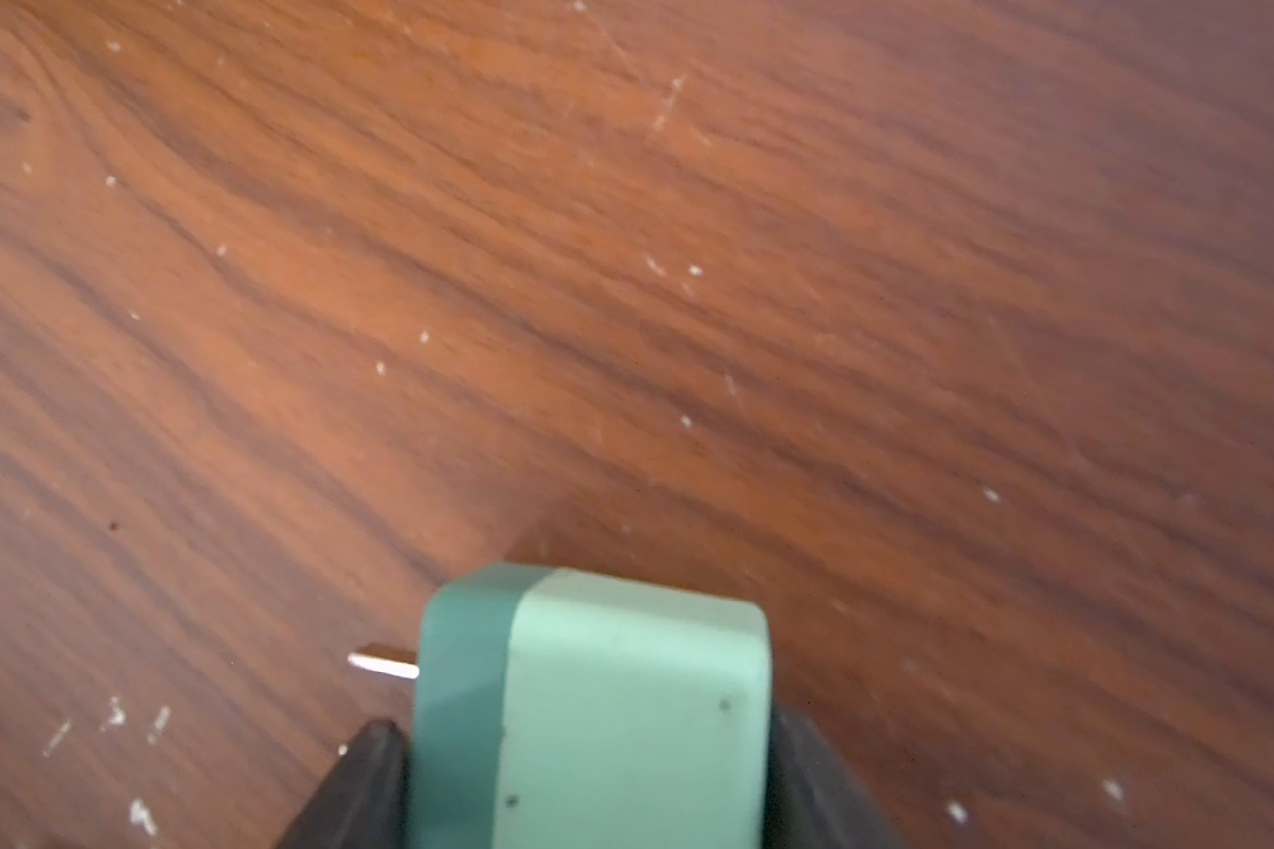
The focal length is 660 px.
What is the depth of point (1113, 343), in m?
0.101
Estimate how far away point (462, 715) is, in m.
0.085
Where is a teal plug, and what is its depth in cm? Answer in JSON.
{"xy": [591, 685], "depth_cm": 8.2}
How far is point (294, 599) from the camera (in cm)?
12.7
